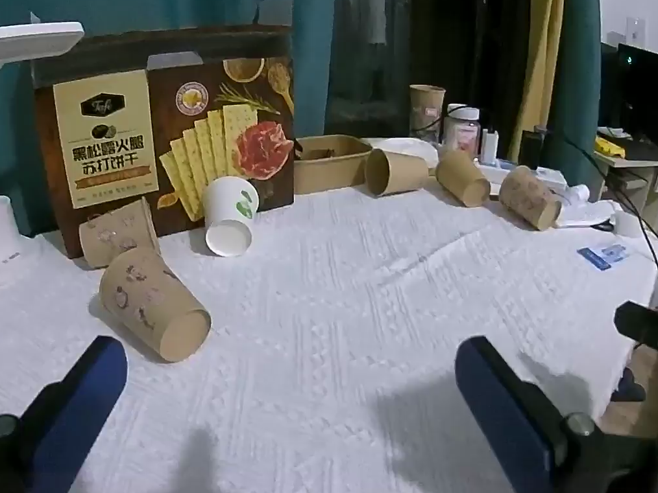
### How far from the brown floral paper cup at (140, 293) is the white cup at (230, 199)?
19.3 centimeters

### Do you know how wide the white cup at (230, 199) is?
5.7 centimeters

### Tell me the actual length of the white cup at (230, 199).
10.3 centimeters

